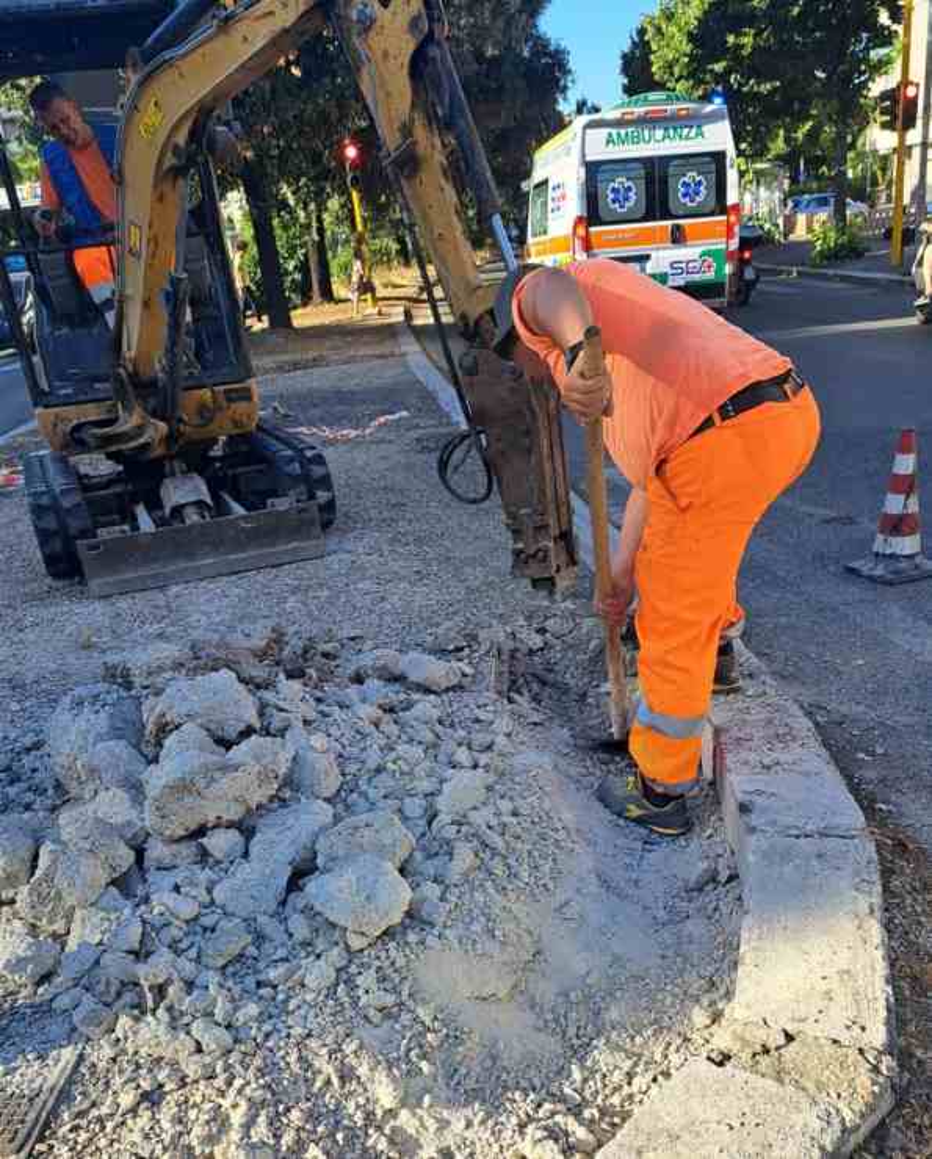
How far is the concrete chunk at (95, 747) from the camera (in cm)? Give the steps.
Endpoints: (95, 685), (95, 790)
Physical span ≈ 32.9 cm
Span in pixels = 790 - 685 = 105 px
Focal length ≈ 1010 px
Depth = focal length * physical span / span in pixels = 1010 * 32.9 / 105 = 316.5 cm
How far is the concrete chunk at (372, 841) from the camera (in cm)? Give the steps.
Endpoints: (316, 844), (413, 844)
Physical span ≈ 25.1 cm
Span in pixels = 413 - 316 = 97 px
Depth = focal length * physical span / span in pixels = 1010 * 25.1 / 97 = 261.4 cm
